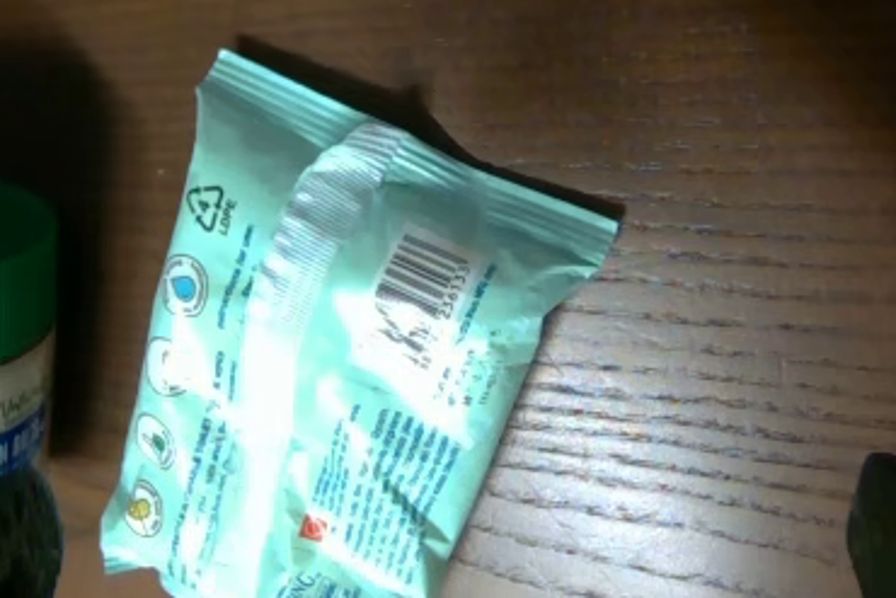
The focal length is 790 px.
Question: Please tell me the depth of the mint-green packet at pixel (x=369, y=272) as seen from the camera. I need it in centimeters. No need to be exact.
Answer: 14 centimeters.

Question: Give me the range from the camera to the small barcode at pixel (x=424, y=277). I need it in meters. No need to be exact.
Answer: 0.14 meters.

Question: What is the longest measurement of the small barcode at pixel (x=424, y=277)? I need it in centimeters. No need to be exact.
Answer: 2 centimeters.

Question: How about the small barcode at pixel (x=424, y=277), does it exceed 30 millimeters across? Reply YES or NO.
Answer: NO.

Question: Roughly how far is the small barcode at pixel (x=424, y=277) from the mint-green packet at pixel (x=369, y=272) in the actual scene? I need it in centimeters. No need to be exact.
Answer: 1 centimeter.

